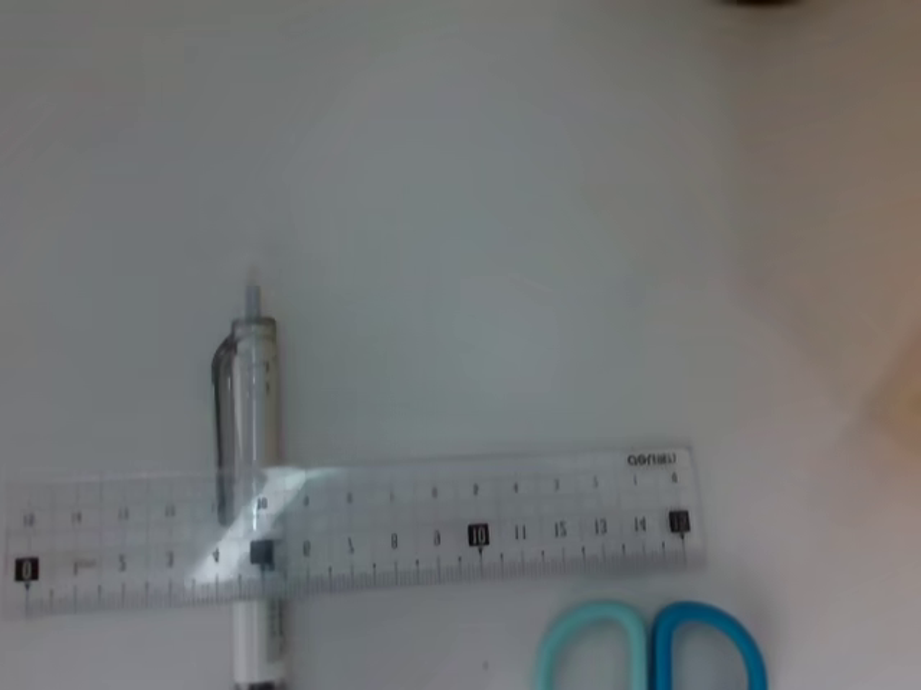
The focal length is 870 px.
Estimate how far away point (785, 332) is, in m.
0.227
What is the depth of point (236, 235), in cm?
22.5
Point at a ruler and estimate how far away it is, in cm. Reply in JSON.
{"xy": [94, 542], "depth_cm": 20.4}
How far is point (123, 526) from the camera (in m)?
0.205
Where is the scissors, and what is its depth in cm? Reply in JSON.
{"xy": [679, 614], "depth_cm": 20.6}
